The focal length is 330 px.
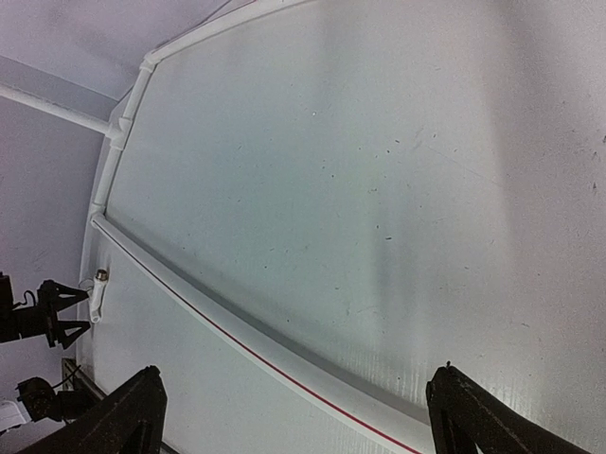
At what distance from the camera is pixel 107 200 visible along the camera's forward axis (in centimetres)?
63.0

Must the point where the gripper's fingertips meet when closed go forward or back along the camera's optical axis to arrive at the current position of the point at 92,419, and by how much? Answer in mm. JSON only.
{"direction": "back", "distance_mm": 35}

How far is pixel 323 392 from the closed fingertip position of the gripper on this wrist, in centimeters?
15.2

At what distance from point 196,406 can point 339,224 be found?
0.265m

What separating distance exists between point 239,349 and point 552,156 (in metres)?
0.286

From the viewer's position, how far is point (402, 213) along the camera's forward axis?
0.216 metres

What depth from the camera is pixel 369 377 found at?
20.8cm

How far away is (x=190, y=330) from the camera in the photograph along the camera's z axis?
35.0 centimetres

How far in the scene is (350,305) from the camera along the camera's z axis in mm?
229

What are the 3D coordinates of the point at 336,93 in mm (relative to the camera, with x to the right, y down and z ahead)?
(36, -120, 273)

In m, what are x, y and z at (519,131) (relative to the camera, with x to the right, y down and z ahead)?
(0.144, -0.062, 0.170)

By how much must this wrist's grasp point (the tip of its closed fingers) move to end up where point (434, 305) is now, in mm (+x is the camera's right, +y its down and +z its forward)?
(85, -1, 97)

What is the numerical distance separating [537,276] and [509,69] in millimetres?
142

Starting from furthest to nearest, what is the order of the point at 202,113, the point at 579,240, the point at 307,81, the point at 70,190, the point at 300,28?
the point at 70,190
the point at 202,113
the point at 300,28
the point at 307,81
the point at 579,240

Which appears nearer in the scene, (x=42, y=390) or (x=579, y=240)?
(x=579, y=240)

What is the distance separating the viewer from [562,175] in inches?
5.86

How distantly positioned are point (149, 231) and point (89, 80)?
64.3 centimetres

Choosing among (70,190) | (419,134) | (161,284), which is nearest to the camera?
(419,134)

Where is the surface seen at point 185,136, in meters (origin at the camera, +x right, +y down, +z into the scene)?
(-0.160, -0.131, 0.440)

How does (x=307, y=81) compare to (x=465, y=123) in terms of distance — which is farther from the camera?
(x=307, y=81)

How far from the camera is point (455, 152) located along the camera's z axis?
198 millimetres

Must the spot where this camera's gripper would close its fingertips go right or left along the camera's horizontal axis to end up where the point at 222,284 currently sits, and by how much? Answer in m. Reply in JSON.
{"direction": "left", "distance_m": 0.077}

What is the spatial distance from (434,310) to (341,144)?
0.488 ft

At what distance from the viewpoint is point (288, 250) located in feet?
0.906

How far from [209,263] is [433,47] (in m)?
0.301

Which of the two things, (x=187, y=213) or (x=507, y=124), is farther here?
(x=187, y=213)

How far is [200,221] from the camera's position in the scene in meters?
0.370
